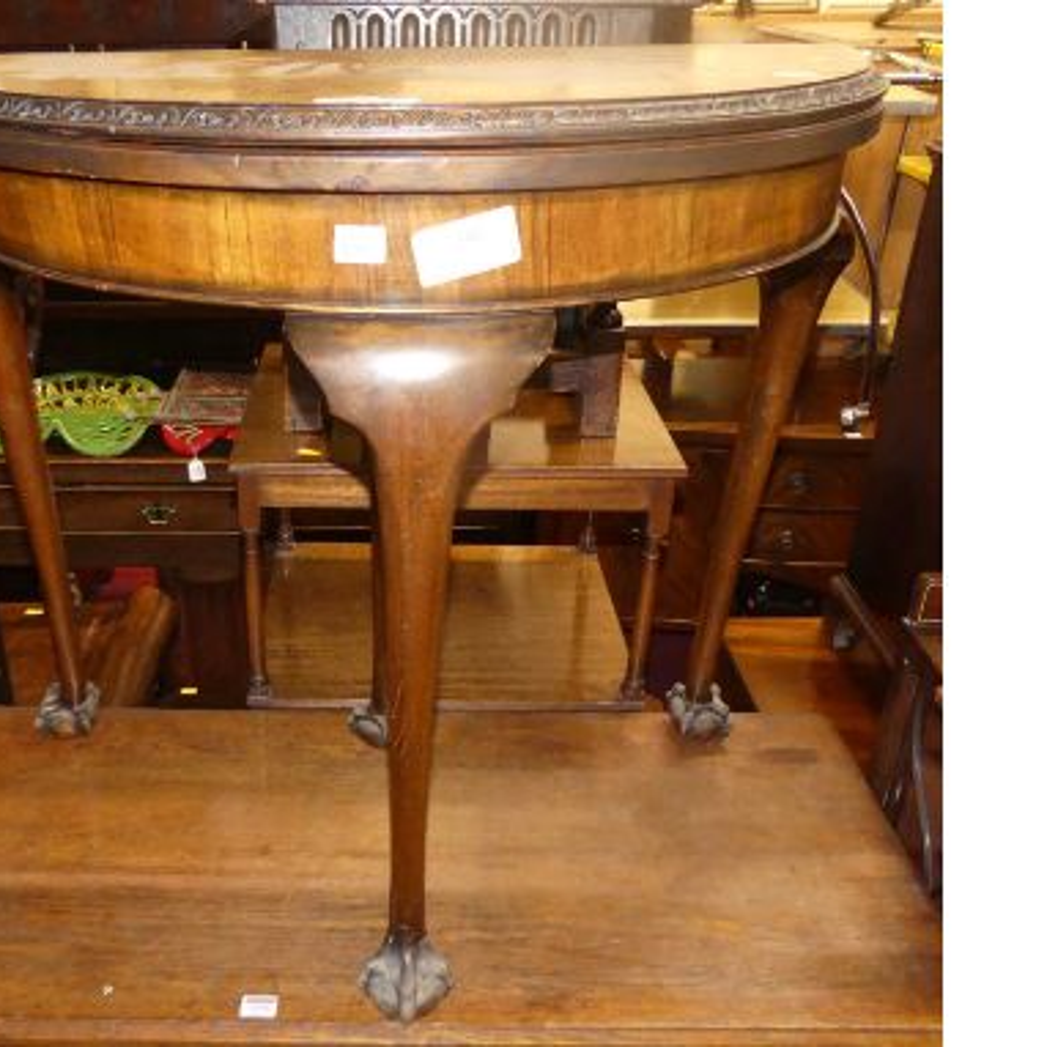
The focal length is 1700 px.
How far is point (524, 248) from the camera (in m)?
1.23
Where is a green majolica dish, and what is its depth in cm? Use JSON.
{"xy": [80, 412], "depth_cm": 227.1}
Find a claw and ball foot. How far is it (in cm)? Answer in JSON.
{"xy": [407, 977], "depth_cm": 147.3}
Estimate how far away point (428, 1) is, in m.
1.74
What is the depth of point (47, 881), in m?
1.59
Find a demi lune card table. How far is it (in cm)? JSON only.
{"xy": [412, 275], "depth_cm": 123.0}
